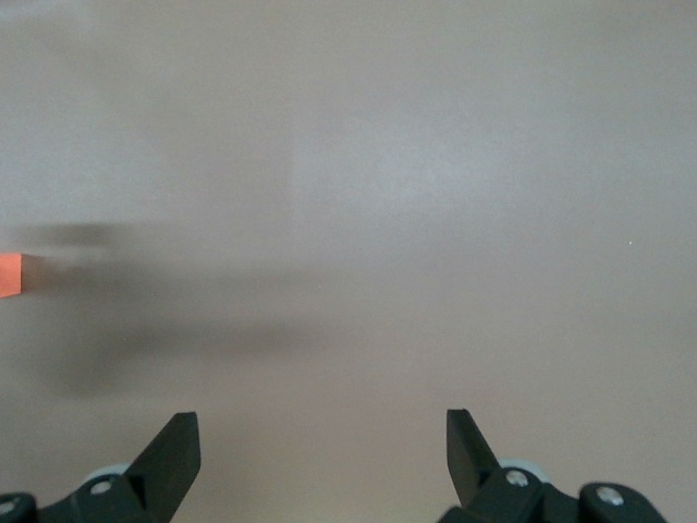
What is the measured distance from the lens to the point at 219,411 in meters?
0.646

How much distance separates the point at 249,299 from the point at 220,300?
44mm

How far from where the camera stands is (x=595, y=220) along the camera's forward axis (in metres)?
0.613

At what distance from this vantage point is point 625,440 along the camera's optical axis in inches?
25.78

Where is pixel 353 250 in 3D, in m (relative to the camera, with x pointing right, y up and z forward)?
(0.003, 0.019, 0.617)

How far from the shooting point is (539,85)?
590 millimetres

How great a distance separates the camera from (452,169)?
604 mm

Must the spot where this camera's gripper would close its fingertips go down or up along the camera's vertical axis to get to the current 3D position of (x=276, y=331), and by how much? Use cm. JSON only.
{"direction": "down", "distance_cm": 4.3}

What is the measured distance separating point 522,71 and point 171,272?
0.581 meters

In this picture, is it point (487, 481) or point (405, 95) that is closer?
point (487, 481)

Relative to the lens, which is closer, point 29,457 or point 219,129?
point 219,129

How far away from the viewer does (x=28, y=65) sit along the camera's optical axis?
0.585 meters

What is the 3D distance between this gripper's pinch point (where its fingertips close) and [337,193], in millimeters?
471

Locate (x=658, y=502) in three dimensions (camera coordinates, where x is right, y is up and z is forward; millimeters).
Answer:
(490, -382, 668)

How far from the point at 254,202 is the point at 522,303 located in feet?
1.386

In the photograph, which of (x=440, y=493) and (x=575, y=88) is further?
(x=440, y=493)

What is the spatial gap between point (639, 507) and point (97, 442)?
29.85 inches

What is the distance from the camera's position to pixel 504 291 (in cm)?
62.6

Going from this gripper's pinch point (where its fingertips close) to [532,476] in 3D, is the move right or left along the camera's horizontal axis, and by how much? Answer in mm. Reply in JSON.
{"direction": "right", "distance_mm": 57}

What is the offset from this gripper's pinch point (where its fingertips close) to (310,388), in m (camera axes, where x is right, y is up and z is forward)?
(-0.051, -0.131, 0.479)

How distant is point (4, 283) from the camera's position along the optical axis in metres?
0.601

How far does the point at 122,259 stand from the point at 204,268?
12.2cm

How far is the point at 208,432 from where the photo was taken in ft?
2.130

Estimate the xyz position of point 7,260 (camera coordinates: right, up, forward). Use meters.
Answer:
(-0.496, 0.003, 0.602)

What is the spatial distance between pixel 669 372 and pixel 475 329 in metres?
0.310

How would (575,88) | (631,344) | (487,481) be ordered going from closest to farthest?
1. (487,481)
2. (575,88)
3. (631,344)

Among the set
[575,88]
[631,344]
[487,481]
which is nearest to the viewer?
[487,481]
